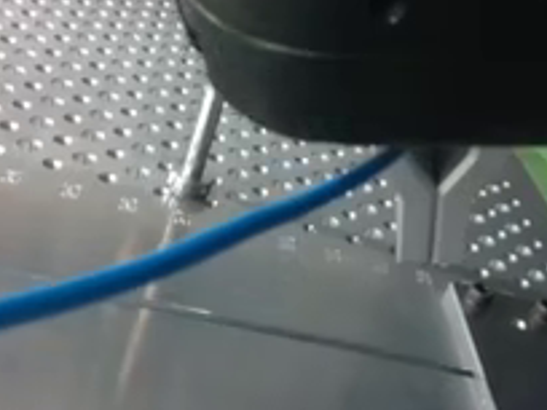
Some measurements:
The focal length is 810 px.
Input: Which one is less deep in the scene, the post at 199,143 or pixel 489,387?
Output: Pixel 489,387
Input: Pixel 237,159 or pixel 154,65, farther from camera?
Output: Pixel 154,65
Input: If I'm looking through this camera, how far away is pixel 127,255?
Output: Approx. 11.1 in
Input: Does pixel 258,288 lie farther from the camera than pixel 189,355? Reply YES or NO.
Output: YES
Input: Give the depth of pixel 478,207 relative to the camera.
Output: Approx. 15.8 in
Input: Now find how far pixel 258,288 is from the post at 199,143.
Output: Approx. 2.6 in
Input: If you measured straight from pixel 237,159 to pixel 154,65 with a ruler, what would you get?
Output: Approx. 3.5 in
